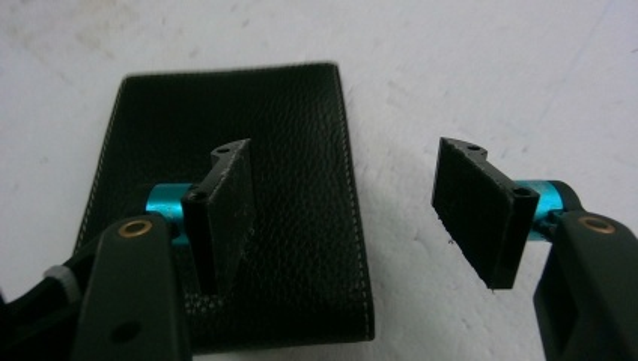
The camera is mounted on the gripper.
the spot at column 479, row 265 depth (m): 0.083
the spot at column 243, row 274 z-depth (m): 0.100
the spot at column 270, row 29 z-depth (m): 0.170
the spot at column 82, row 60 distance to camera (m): 0.161
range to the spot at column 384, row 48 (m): 0.163
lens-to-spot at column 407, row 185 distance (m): 0.131
